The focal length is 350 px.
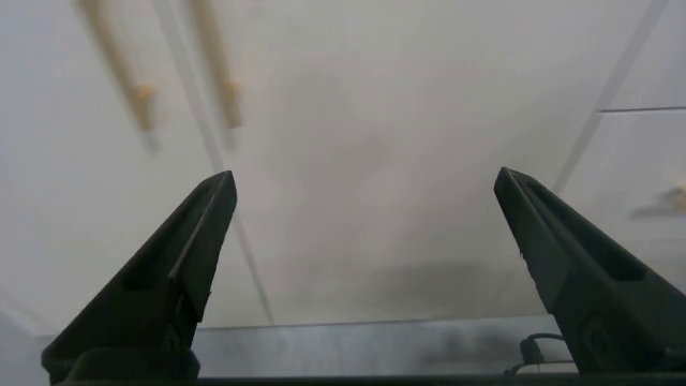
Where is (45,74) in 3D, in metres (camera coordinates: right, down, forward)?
(-0.250, -0.102, 0.283)

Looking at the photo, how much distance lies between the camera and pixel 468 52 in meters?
0.29

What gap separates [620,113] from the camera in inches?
13.63

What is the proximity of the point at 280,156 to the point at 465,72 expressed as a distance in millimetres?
194

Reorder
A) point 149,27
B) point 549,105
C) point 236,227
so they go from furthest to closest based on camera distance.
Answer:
point 236,227
point 549,105
point 149,27

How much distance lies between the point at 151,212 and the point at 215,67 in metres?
0.21

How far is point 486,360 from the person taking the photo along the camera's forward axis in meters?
0.71

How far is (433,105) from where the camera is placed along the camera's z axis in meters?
0.33

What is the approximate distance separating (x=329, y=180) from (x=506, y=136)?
0.19 m

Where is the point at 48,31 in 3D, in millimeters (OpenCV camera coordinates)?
(-226, -126, 260)

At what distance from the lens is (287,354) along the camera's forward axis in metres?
0.74

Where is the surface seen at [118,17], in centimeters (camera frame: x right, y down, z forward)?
(-17.0, -13.5, 25.6)

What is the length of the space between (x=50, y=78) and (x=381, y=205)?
0.34 metres

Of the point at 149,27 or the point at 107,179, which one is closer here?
the point at 149,27

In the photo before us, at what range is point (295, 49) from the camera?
281mm

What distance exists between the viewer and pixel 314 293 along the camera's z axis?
0.57 metres

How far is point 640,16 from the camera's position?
0.28m

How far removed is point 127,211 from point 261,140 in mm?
199

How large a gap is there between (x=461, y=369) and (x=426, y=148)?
55.9 centimetres

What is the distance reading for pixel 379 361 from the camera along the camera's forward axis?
721 millimetres

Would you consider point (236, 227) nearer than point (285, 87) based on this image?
No

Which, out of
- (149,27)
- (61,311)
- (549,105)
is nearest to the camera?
(149,27)

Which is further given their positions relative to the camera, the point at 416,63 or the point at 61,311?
the point at 61,311
